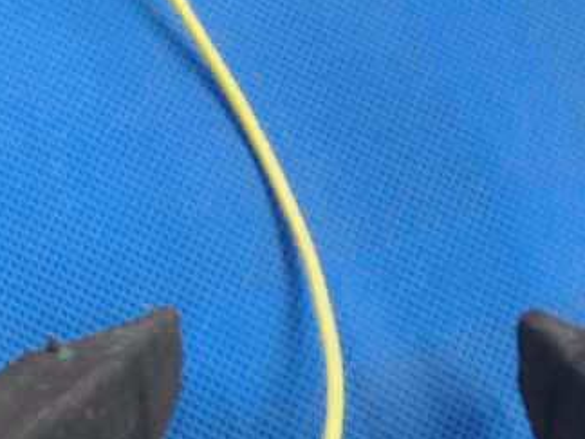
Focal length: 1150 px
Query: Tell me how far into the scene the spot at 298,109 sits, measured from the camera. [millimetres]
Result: It's about 190 mm away.
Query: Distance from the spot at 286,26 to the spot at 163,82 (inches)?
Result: I get 1 in.
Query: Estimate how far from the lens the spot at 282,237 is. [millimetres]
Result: Around 179 mm.
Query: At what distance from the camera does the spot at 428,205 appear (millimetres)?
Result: It's roughly 186 mm from the lens.
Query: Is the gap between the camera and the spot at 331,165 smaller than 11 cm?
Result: No.
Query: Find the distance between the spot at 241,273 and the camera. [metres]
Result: Roughly 0.17 m from the viewpoint.
